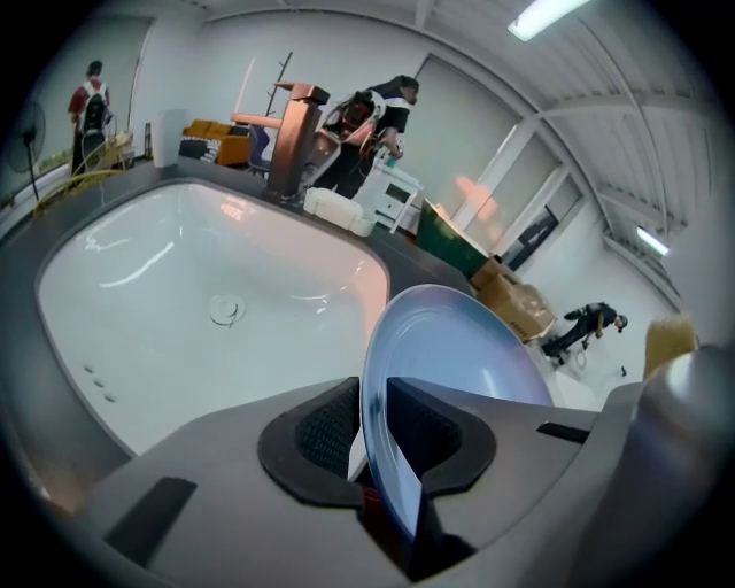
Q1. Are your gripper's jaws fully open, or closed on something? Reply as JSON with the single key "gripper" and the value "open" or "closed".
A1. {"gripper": "closed"}

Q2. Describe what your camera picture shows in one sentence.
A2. A gripper holds a bluish plate beside a white sink with a copper-coloured faucet, with people, cardboard boxes and furniture in the room behind.

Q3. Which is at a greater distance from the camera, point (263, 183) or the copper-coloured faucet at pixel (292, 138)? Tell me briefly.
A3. Looks like point (263, 183).

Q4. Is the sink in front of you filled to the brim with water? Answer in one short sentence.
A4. No, the sink isn't filled to the brim.

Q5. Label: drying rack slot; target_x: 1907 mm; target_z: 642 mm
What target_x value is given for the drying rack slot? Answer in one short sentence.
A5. The target_x value is 1907 mm.

